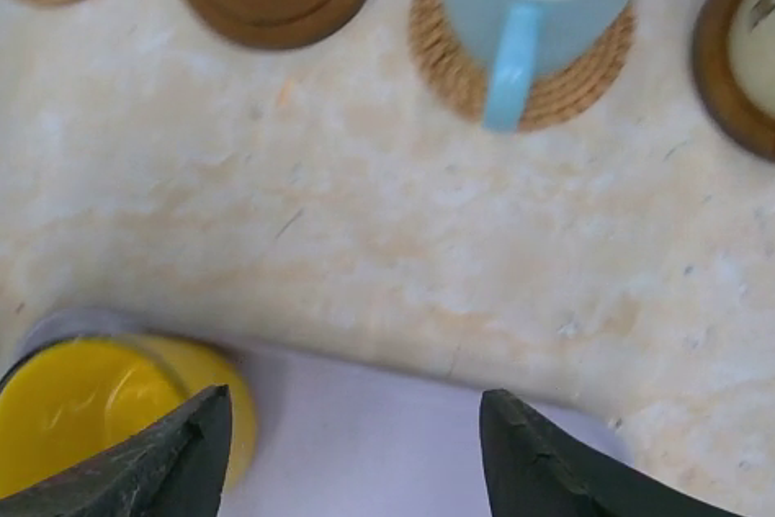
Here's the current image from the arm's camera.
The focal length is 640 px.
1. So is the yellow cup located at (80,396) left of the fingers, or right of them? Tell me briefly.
From the hand's current position, the yellow cup located at (80,396) is to the left.
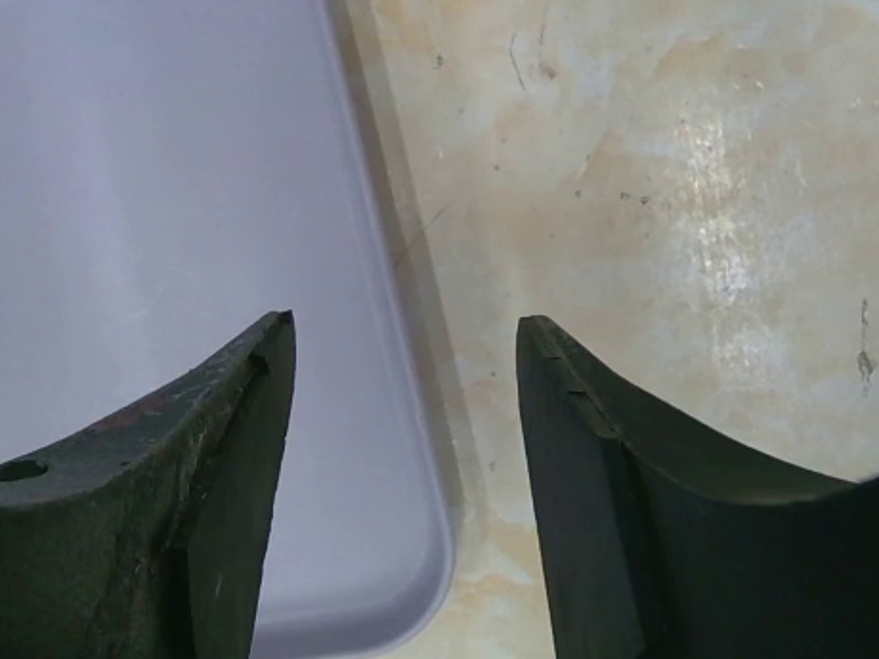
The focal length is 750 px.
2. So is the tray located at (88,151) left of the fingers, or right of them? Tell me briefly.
From the hand's current position, the tray located at (88,151) is to the left.
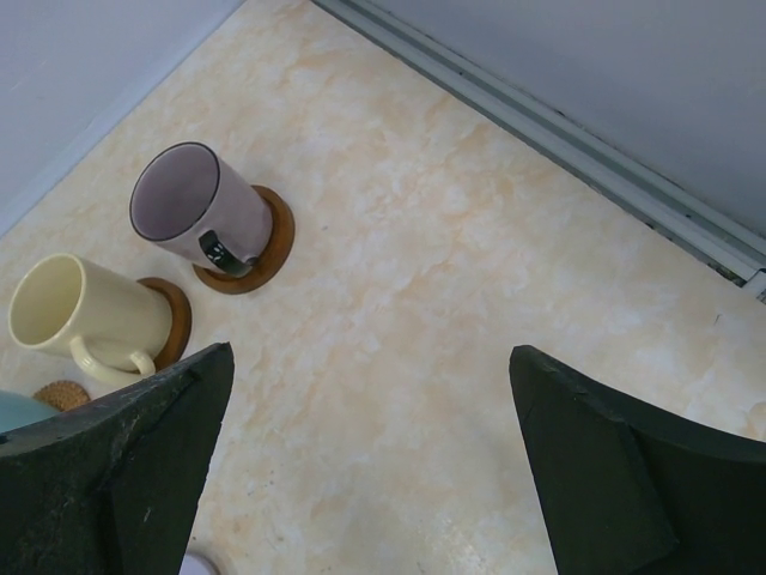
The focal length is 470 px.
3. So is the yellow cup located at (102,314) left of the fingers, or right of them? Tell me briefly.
From the hand's current position, the yellow cup located at (102,314) is to the left.
